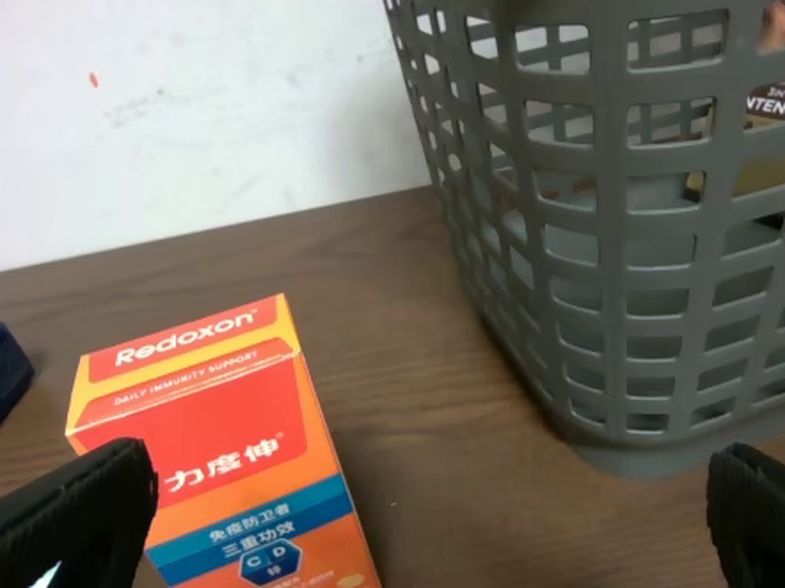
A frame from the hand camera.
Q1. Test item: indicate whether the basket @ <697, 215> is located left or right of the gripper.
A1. right

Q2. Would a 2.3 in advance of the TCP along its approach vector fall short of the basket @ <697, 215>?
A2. yes

